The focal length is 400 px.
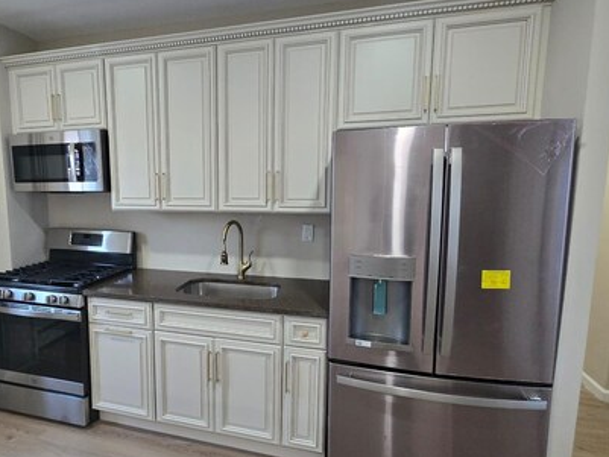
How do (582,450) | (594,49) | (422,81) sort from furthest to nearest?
(582,450)
(422,81)
(594,49)

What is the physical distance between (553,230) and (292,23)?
5.44 feet

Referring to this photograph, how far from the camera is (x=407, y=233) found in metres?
1.89

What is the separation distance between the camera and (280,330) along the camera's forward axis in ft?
7.13

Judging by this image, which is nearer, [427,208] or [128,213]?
[427,208]

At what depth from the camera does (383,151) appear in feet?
6.17

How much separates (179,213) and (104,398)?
53.0 inches

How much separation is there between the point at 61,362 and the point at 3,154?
5.06 feet

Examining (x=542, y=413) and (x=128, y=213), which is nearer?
(x=542, y=413)

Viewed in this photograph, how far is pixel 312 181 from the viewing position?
2432mm

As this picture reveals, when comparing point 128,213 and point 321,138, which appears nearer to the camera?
point 321,138

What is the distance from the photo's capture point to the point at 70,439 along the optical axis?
2.25 m

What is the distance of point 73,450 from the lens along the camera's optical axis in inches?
85.0

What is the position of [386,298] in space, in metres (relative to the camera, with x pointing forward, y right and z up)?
(1.98, 0.36, -0.33)

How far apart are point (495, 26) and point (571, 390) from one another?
176 centimetres

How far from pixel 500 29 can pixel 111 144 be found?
232 cm

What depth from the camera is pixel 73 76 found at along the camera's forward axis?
2512mm

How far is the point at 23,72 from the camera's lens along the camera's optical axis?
8.37ft

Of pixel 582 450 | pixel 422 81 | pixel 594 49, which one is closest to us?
pixel 594 49

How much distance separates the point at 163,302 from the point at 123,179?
0.92 meters

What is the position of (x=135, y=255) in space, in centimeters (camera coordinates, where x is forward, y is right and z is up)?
(290, -131, -21)

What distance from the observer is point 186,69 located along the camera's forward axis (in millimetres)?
2431

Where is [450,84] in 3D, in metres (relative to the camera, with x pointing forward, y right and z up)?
(2.29, 0.73, 0.76)
